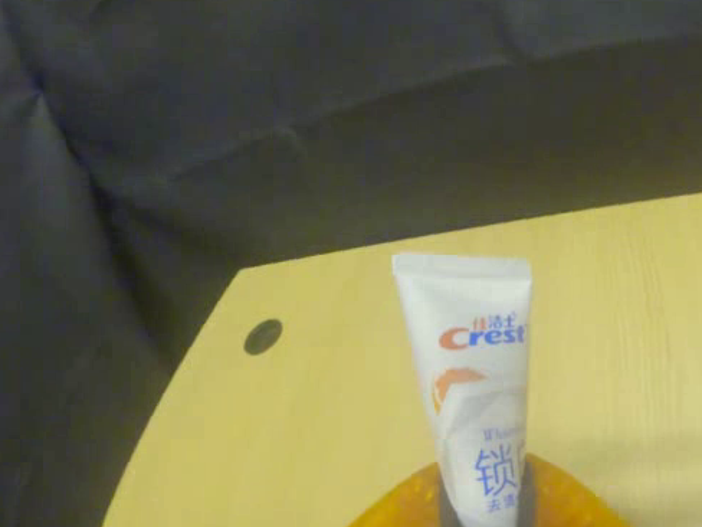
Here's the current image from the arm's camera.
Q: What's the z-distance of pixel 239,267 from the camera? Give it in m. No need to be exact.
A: 0.81
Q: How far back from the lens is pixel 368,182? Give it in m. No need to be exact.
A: 0.57
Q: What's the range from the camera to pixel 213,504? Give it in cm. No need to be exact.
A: 35
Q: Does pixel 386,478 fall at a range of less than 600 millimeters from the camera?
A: yes
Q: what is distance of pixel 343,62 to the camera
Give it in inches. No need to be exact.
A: 19
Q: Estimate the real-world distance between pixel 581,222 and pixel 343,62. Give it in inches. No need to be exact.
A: 12
